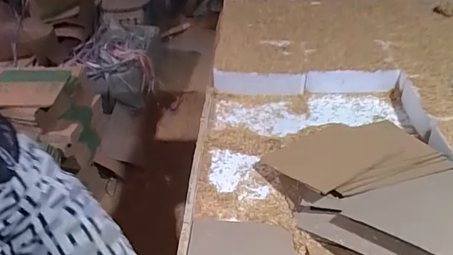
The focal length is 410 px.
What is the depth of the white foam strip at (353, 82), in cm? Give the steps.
Edge pixels: (306, 82), (397, 81)
Real size ≈ 24.6 cm
Size in the image = sqrt((397 - 306)^2 + (82 - 81)^2) = 91 px
Distance from the camera = focal length * real size / size in the image = 410 * 24.6 / 91 = 110.8 cm
